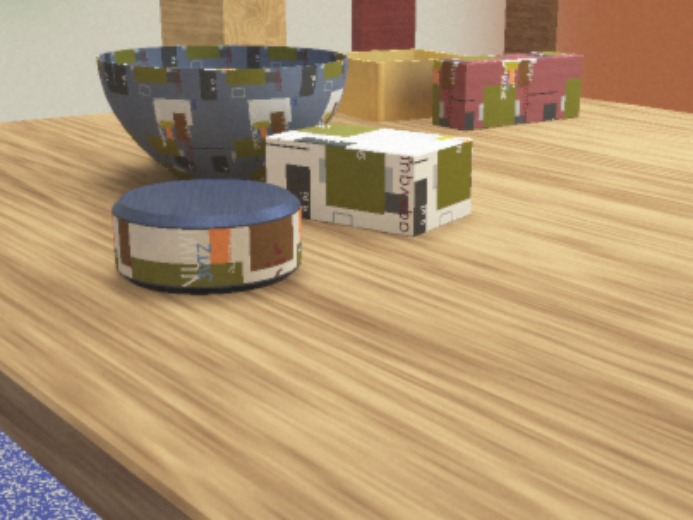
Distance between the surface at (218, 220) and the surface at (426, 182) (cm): 14
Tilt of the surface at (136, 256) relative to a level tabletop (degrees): 90
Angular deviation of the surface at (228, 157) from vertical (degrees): 40
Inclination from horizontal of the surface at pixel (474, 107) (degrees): 90
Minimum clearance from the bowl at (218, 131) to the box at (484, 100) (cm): 17
